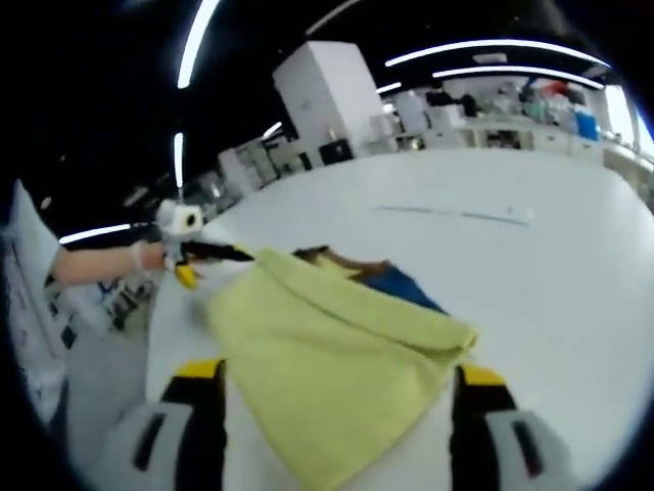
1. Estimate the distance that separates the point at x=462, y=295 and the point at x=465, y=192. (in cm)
It comes to 28.1cm.
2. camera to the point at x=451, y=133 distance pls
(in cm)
Close to 164.1cm.
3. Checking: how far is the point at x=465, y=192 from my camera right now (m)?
0.359m, roughly.
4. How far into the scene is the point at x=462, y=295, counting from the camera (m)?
It's roughly 0.185m from the lens.
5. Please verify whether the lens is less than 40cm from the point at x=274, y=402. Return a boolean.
true
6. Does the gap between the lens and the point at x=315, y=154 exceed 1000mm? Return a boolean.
true
